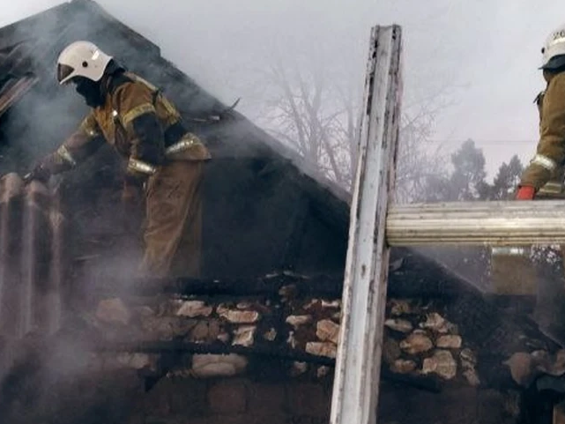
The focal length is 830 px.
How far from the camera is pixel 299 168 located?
6.29 m

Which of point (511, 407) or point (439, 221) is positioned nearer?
point (439, 221)

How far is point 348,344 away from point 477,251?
403 inches

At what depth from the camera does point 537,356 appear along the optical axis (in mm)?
4337

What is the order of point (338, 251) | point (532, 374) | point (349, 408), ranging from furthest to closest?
point (338, 251) > point (532, 374) > point (349, 408)

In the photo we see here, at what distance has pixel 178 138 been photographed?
5797mm

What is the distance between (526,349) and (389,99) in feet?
11.0

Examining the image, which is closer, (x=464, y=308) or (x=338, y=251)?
(x=464, y=308)

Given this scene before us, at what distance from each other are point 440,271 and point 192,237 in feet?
6.09

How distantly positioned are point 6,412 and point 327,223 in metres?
2.76

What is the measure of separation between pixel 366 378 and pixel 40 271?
3.57 meters

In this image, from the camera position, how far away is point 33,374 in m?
4.61

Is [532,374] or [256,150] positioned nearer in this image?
[532,374]

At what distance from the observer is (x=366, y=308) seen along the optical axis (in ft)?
4.02

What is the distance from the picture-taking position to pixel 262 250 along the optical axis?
6.53 m

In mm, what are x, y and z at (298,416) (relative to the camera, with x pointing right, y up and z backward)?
(92, -1184, -4803)

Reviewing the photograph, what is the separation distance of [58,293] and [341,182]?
1430cm

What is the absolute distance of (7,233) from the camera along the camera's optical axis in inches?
183

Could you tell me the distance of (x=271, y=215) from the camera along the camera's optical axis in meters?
6.58

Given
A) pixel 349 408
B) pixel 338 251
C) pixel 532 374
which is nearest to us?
pixel 349 408

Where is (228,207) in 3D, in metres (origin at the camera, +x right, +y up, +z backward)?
(-0.43, 0.04, -6.66)

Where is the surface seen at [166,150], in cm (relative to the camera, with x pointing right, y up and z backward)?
(-80, 43, -573)

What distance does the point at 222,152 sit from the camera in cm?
655
